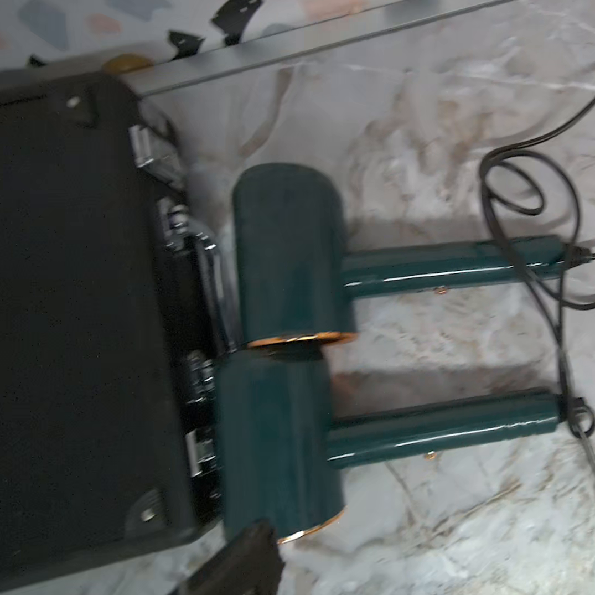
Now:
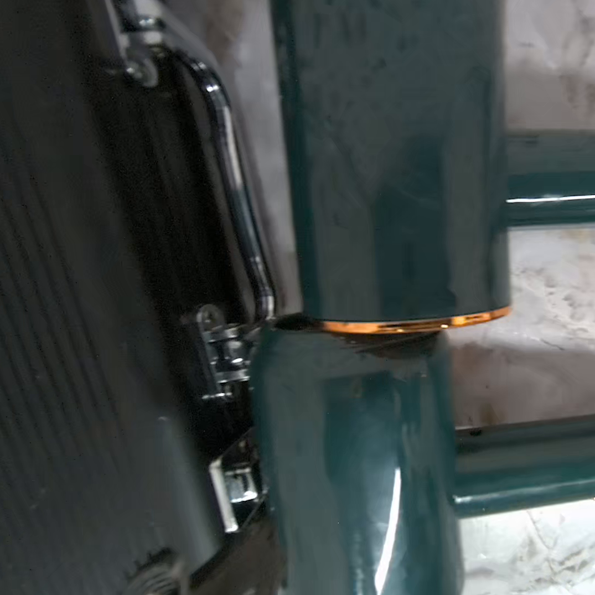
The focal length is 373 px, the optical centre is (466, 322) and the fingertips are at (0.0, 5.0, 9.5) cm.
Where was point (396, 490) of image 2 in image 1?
[288, 436]
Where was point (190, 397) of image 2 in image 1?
[180, 397]
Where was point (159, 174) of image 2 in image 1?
[179, 289]
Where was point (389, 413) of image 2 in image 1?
[285, 389]
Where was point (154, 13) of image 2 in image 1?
[183, 220]
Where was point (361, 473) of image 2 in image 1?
[267, 424]
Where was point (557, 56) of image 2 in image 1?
[390, 213]
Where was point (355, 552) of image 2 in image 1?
[265, 474]
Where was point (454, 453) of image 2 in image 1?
[329, 423]
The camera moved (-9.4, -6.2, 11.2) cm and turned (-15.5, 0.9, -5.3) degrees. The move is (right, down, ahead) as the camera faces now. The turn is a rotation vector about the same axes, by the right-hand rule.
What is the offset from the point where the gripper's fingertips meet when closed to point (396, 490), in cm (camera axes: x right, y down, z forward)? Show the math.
Match in image 1: (288, 436)
Lens distortion: small
Without the rotation = (288, 436) rotated by (15.5, -0.9, 5.3) degrees = (283, 316)
Disparity in y = 316 - 490 = -174 px
Pixels from centre = 316 - 322 = -6 px
Depth = (focal length · move down - pixels from centre · move ahead) / disparity = (373 · (-6.2) - (-6) · 11.2) / (-174) = (-2312.6 - (-67.2)) / (-174) = -2245.4 / (-174) = 12.9 cm
Right of the camera ≈ -2.4 cm
Down from the camera ≈ 5.4 cm
Offset = (right, down, depth) - fingertips = (-2.4, 5.4, 12.9) - (0.0, 5.0, 9.5) = (-2.4, 0.4, 3.4) cm
Between the fingers? no
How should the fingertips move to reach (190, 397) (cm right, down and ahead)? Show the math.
Match in image 1: (180, 397)
Lens distortion: small
Without the rotation = (180, 397) rotated by (15.5, -0.9, 5.3) degrees = (172, 268)
Disparity in y = 268 - 397 = -129 px
Pixels from centre = 268 - 322 = -54 px
Depth = (focal length · move down - pixels from centre · move ahead) / disparity = (373 · (-6.2) - (-54) · 11.2) / (-129) = (-2312.6 - (-604.8)) / (-129) = -1707.8 / (-129) = 13.2 cm
Right of the camera ≈ -9.8 cm
Down from the camera ≈ 2.4 cm
Offset = (right, down, depth) - fingertips = (-9.8, 2.4, 13.2) - (0.0, 5.0, 9.5) = (-9.8, -2.6, 3.7) cm
Between the fingers? no
